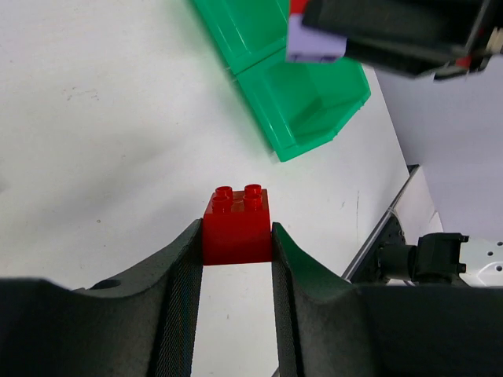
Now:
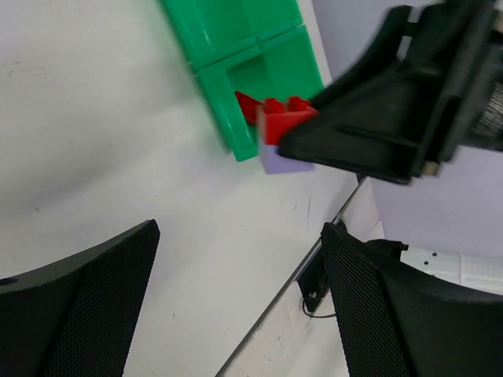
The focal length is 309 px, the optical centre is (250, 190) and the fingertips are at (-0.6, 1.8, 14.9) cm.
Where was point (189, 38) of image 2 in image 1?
[225, 44]
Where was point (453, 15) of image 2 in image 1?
out of view
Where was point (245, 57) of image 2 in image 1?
[282, 57]
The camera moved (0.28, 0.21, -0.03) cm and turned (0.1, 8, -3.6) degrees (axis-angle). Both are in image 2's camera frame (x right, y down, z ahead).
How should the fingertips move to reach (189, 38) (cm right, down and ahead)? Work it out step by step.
Same point in image 1: (225, 44)
Lens distortion: small
With the camera's turn undone = (225, 44) rotated by (-0.1, -8, 3.6) degrees = (190, 39)
Shift in x = 190 - 189 = 1 px, too small to triangulate
Depth by eye ≈ 33.6 cm
Right of the camera ≈ -6.7 cm
Down from the camera ≈ -16.8 cm
From the fingertips = (right, down, depth) - fingertips = (-6.7, -16.8, 33.6) - (-0.6, 1.8, 14.9) = (-6.1, -18.6, 18.7) cm
Would closing now pinch that exact spot? no
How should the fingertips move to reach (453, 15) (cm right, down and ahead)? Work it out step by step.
Same point in image 1: out of view, so can't triangulate
Depth by eye ≈ 15.0 cm
Right of the camera ≈ 10.0 cm
Down from the camera ≈ -8.6 cm
From the fingertips = (right, down, depth) - fingertips = (10.0, -8.6, 15.0) - (-0.6, 1.8, 14.9) = (10.6, -10.4, 0.1) cm
Would closing now pinch that exact spot? no
